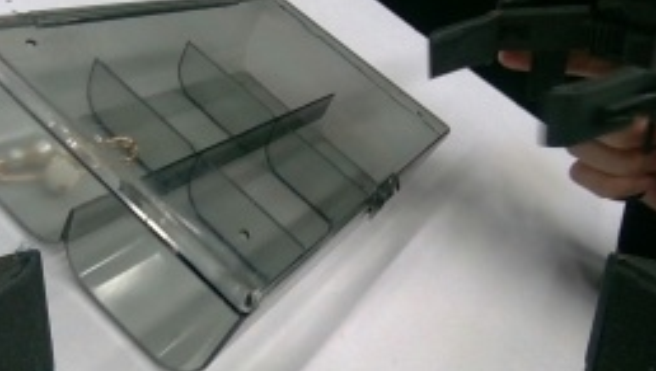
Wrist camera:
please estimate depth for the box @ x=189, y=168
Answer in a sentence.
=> The estimated depth of the box @ x=189, y=168 from the camera is 21.1 cm.
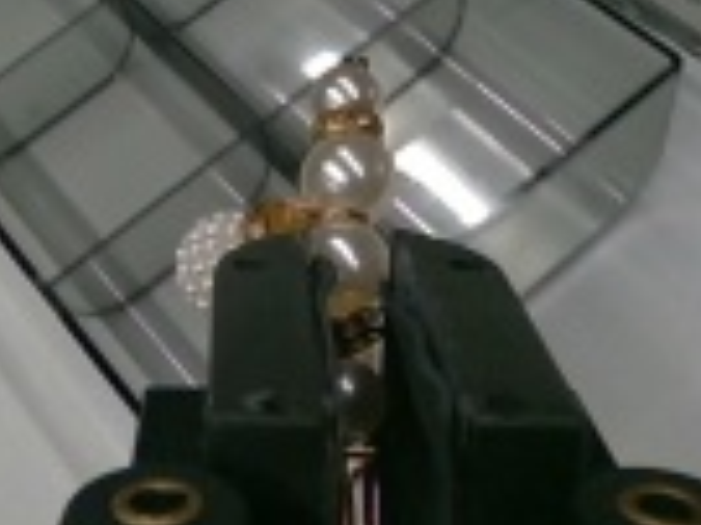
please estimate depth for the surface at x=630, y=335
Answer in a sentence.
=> The estimated depth of the surface at x=630, y=335 from the camera is 24.5 cm.
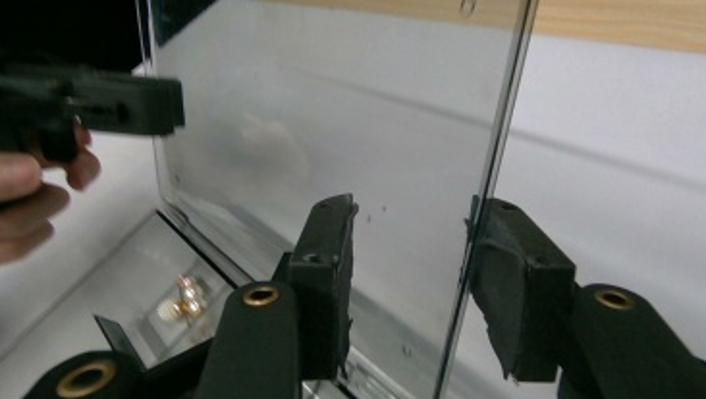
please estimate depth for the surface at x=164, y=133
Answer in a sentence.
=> The estimated depth of the surface at x=164, y=133 from the camera is 19.5 cm.
